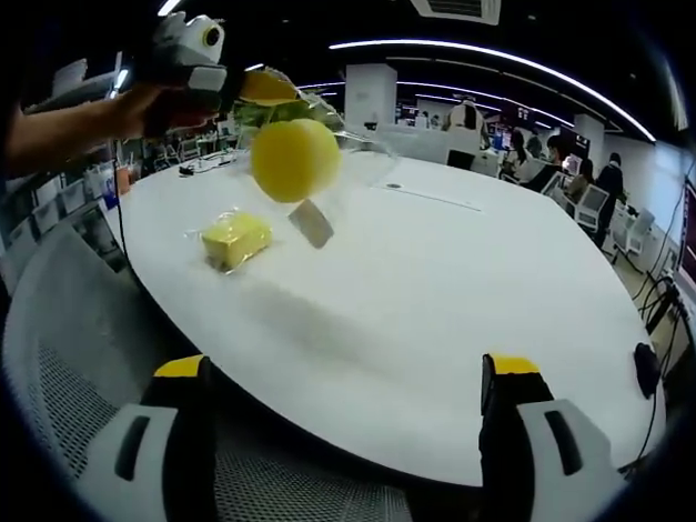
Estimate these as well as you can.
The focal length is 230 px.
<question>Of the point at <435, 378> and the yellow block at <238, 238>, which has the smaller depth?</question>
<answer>the point at <435, 378></answer>
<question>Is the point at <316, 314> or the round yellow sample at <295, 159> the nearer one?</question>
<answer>the round yellow sample at <295, 159></answer>
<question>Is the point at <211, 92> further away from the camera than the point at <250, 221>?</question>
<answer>no</answer>
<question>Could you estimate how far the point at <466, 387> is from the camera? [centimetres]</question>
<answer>about 16.5 centimetres</answer>
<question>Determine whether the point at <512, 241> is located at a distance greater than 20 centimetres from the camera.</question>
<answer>yes</answer>
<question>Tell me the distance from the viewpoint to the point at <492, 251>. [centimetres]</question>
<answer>about 35.2 centimetres</answer>
